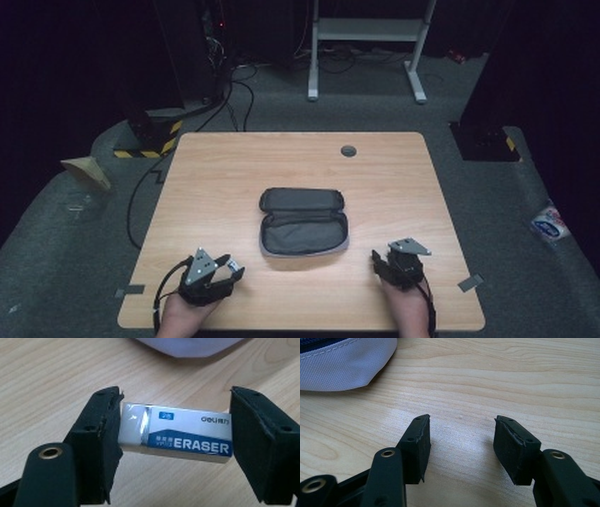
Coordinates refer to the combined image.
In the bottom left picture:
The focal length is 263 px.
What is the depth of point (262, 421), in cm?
7.5
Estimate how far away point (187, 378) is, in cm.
18.7
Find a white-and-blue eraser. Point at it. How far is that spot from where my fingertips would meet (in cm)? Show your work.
Where the fingertips would meet: pixel (171, 409), depth ≈ 11.4 cm
White-and-blue eraser: pixel (177, 434), depth ≈ 9.3 cm
Ahead = object depth - fingertip depth = 9.3 - 11.4 = -2.1 cm
Right of the fingertips ≈ 0.0 cm
Down from the fingertips ≈ 0.7 cm
Straight-line distance = √(ahead² + right² + down²) = √((-2.1)² + 0.0² + 0.7²) = 2.2 cm
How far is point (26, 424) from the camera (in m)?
0.16
